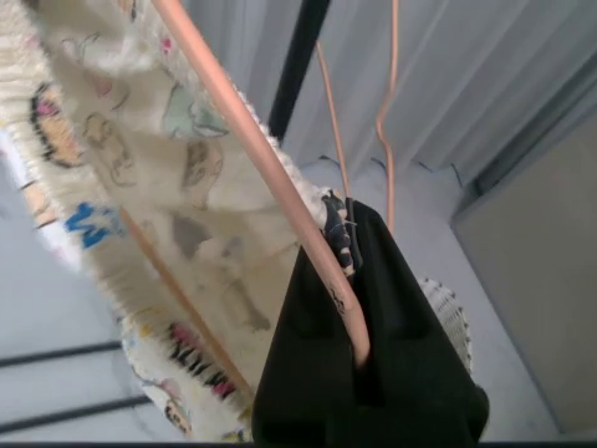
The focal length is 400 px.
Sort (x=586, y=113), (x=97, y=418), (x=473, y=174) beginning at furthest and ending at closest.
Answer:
(x=473, y=174) > (x=586, y=113) > (x=97, y=418)

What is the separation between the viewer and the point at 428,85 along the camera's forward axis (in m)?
1.219

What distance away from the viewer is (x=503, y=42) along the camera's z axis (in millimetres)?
1135

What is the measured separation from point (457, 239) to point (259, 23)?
41.12 inches

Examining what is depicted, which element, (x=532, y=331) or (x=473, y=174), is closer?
(x=532, y=331)

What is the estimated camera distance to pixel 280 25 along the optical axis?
98.5 centimetres

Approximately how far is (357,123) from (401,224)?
407 mm

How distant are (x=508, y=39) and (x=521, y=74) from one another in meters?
0.179

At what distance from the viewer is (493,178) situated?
1.606 meters

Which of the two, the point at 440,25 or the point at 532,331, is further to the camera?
the point at 532,331

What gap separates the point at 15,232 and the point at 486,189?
64.32 inches

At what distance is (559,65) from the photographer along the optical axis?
1.233 metres

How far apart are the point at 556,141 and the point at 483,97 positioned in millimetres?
270

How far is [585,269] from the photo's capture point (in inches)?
44.82

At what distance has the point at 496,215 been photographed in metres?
1.382

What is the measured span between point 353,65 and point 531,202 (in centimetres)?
71.0

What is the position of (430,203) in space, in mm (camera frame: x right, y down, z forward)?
(519, -80, 1580)

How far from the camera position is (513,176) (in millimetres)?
1324

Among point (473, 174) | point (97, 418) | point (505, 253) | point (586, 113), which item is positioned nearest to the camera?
point (97, 418)

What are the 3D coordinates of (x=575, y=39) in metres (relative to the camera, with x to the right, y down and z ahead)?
(0.809, -0.541, 1.156)

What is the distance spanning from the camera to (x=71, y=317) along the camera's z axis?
101.9 cm

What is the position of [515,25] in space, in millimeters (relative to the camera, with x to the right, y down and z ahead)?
(595, -544, 1090)

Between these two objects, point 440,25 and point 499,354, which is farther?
point 499,354
